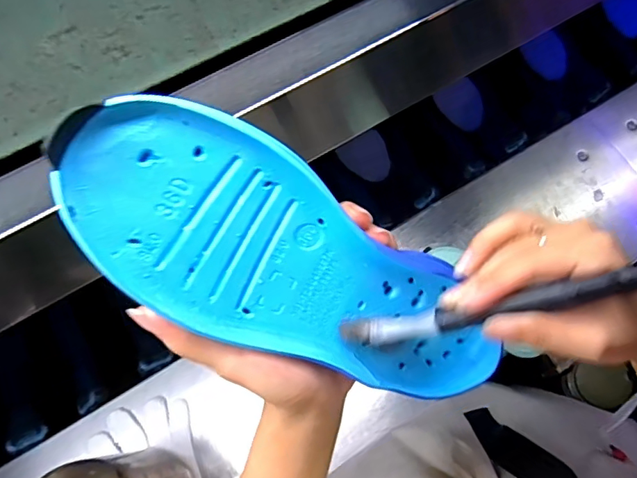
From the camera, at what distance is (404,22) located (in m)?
0.321

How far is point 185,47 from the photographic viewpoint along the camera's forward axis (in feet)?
1.148

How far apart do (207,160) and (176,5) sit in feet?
0.660

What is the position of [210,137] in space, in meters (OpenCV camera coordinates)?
(-0.047, -0.047, 0.226)

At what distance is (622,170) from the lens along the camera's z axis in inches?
25.59

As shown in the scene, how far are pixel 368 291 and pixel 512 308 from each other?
3.24 inches

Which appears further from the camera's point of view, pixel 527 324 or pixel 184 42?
pixel 184 42

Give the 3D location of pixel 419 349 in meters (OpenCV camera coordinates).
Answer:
(0.065, 0.069, 0.296)

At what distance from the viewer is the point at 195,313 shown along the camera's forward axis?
24.6 centimetres

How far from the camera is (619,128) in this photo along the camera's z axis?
68.2 centimetres

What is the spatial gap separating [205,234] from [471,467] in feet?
1.054

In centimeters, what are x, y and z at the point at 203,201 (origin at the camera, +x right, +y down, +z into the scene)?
(-5.1, -1.8, 23.7)

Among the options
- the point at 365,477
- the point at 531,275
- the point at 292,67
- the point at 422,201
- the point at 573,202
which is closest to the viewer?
the point at 531,275

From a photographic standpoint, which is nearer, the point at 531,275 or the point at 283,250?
the point at 531,275

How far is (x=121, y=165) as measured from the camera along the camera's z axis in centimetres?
21.6

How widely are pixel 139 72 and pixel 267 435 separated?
0.828ft

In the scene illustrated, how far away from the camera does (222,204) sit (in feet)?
0.790

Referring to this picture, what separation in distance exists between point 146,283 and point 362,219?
0.105m

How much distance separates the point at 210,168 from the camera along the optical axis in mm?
232

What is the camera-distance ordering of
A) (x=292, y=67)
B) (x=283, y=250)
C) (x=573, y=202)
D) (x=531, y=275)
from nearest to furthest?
(x=531, y=275) → (x=283, y=250) → (x=292, y=67) → (x=573, y=202)

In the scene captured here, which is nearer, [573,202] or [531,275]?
[531,275]

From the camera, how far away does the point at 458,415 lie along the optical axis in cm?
49.7

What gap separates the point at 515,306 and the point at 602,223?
21.24 inches
